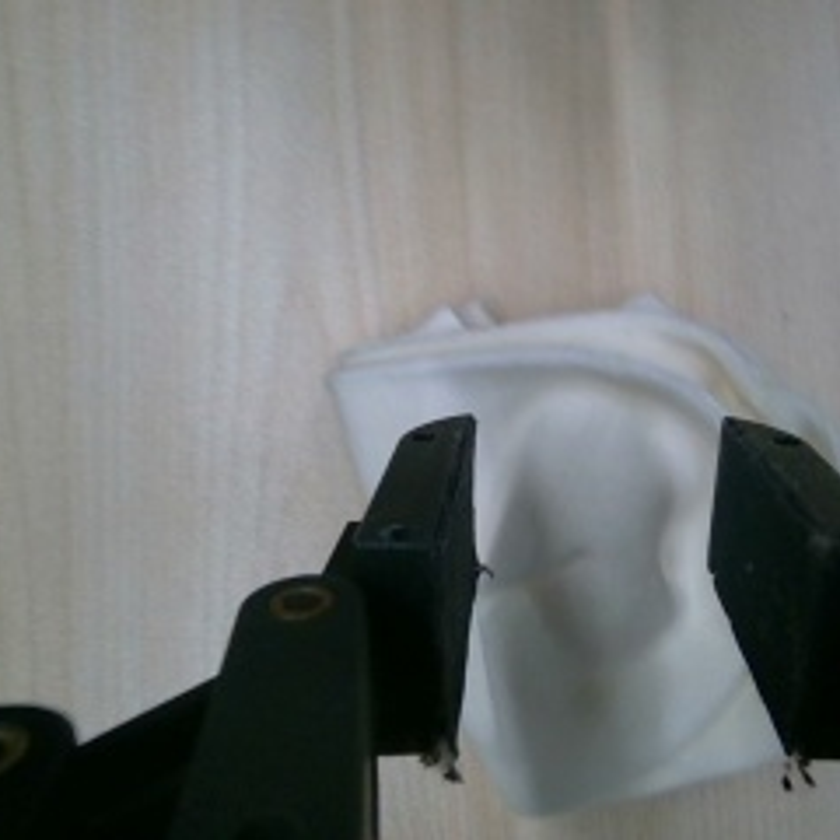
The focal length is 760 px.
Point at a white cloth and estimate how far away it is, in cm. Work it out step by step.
Position in the image: (617, 712)
Opposite edges: (544, 321), (728, 771)
Span in pixels = sqrt((728 - 544)^2 + (771 - 321)^2) = 486 px
Real span ≈ 9.2 cm
Distance from the camera = focal length * real span / span in pixels = 760 * 9.2 / 486 = 14.4 cm
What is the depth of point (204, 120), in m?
0.162
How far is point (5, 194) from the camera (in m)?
0.161
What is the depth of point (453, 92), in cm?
16.3
